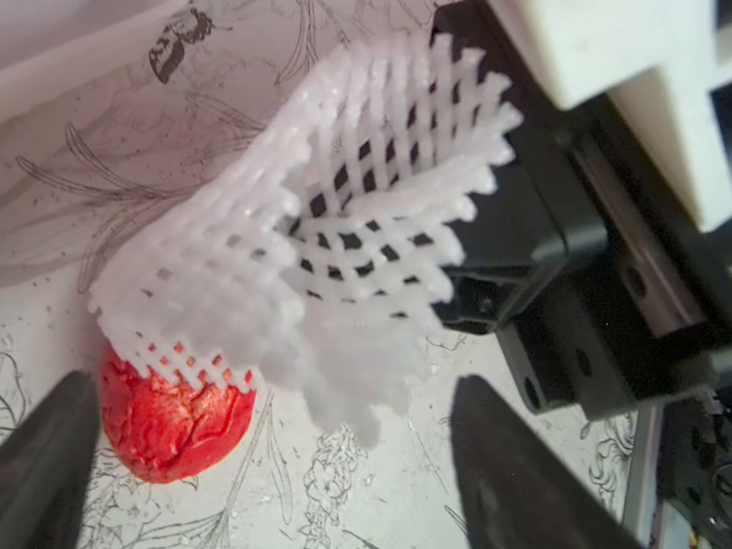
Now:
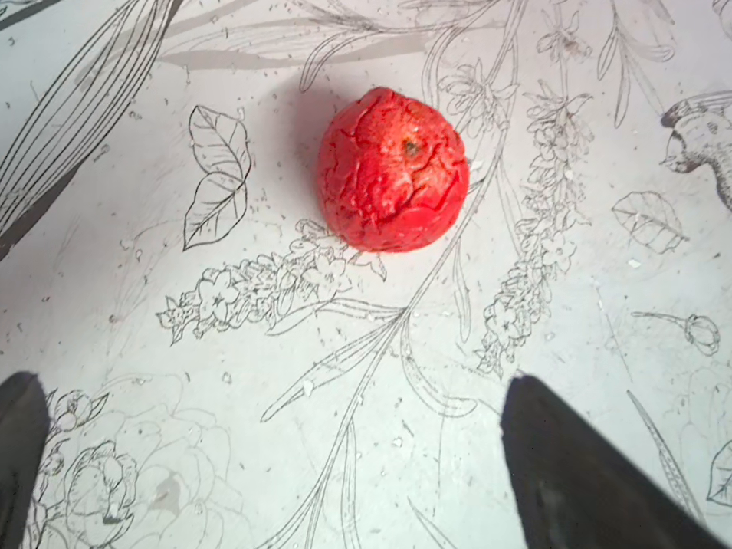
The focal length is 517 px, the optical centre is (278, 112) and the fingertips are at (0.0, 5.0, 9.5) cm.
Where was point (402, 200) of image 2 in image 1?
[183, 437]
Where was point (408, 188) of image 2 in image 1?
[187, 422]
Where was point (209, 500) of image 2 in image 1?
out of view
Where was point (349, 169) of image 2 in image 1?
[123, 415]
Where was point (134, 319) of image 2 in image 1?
out of view
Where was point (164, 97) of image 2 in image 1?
out of view
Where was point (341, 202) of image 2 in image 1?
[121, 450]
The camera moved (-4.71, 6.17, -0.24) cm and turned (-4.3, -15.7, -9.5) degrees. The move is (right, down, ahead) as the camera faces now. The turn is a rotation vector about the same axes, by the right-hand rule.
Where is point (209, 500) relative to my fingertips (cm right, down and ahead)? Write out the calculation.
Same point in image 1: out of view, so can't triangulate
Depth ≈ 20.9 cm
Right of the camera ≈ -2.8 cm
Down from the camera ≈ 14.7 cm
From the fingertips = (right, down, depth) - fingertips = (-2.8, 14.7, 20.9) - (0.0, 5.0, 9.5) = (-2.8, 9.7, 11.4) cm
Between the fingers? no
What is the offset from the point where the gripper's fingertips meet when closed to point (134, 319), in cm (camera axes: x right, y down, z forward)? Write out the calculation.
Same point in image 1: out of view, so can't triangulate
Depth ≈ 22.4 cm
Right of the camera ≈ -6.2 cm
Down from the camera ≈ 8.4 cm
From the fingertips = (right, down, depth) - fingertips = (-6.2, 8.4, 22.4) - (0.0, 5.0, 9.5) = (-6.2, 3.4, 12.9) cm
Between the fingers? no
